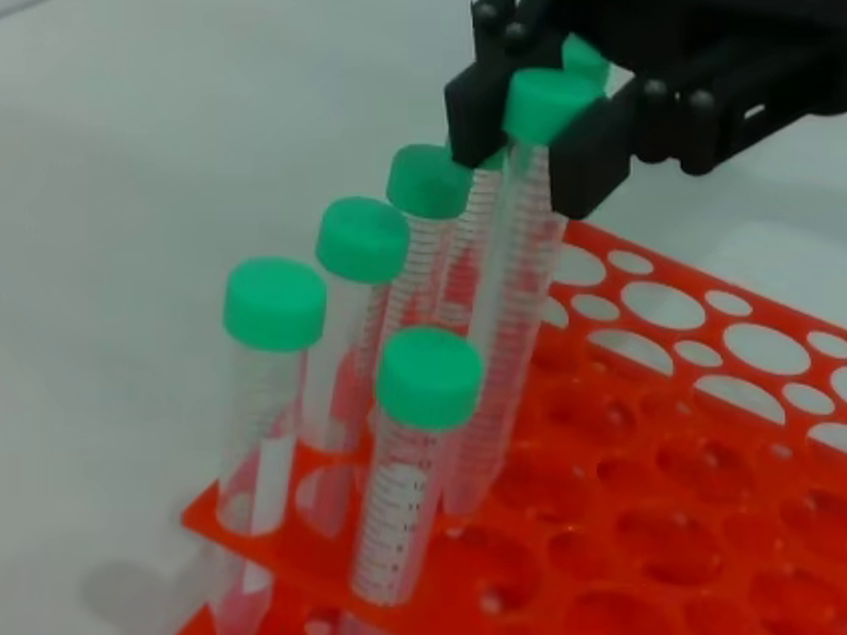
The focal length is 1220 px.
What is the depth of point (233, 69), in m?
0.591
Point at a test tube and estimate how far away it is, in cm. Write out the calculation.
Location: (545, 99)
Opposite edges: (446, 508), (561, 72)
Size in the image = √((561 - 446)² + (508 - 72)²) = 451 px
Physical size ≈ 11.0 cm
Distance from the camera = focal length × physical size / size in the image = 1220 × 11.0 / 451 = 29.8 cm
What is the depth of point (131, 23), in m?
0.605
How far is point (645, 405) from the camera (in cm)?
39.4
